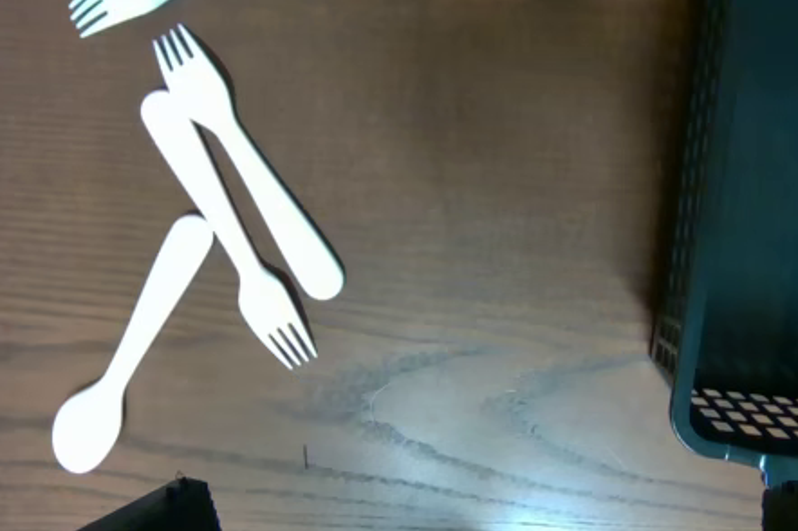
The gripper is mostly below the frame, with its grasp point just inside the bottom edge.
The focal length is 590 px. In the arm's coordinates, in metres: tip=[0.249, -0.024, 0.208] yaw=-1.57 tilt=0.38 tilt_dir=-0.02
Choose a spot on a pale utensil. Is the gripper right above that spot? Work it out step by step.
Pale utensil: at (197, 85)
Where the gripper would land: (476, 336)
Gap right in the picture ≈ -0.147 m
Gap up in the picture ≈ 0.130 m
Picture right, in the arm's axes = (cos(yaw), sin(yaw)) = (cos(-1.57), sin(-1.57)) = (0.001, -1.000)
Picture up, in the arm's axes = (-sin(yaw), cos(yaw)) = (1.000, 0.001)
Move = gap right × picture right + gap up × picture up = -0.147 × (0.001, -1.000) + 0.130 × (1.000, 0.001) = (0.130, 0.147) m
Target = tip + move = (0.249, -0.024) + (0.130, 0.147) = (0.379, 0.123) m
Distance to move = √(0.130² + 0.147²) = 0.196 m
Lined up (within 0.02 m)? 0.196 ≥ 0.02, so no
